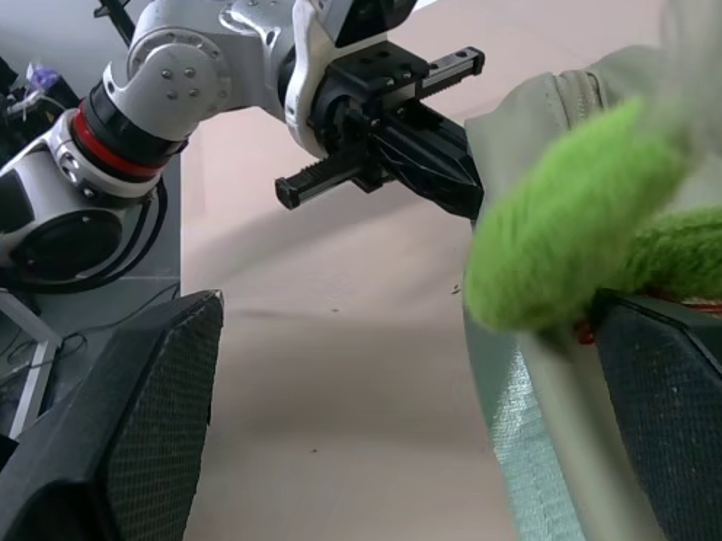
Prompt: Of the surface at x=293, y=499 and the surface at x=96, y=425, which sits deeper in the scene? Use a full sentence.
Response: Of the surface at x=293, y=499 and the surface at x=96, y=425, the one sitting further away is the surface at x=293, y=499.

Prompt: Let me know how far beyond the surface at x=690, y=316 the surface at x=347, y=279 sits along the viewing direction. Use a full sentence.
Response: The extra depth of the surface at x=347, y=279 over the surface at x=690, y=316 is 11.8 inches.

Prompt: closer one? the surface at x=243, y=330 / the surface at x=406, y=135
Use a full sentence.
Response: Between the surface at x=406, y=135 and the surface at x=243, y=330, the nearer to the camera turns out to be the surface at x=406, y=135.

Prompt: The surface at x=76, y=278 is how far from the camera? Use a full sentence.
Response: Seen from the camera, the surface at x=76, y=278 lies at a depth of 14.9 inches.

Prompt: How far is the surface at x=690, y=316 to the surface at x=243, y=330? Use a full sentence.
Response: The distance from the surface at x=690, y=316 to the surface at x=243, y=330 is 12.9 inches.

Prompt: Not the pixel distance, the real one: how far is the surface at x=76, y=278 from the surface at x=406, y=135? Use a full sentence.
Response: The vector from the surface at x=76, y=278 to the surface at x=406, y=135 has a length of 10.1 inches.

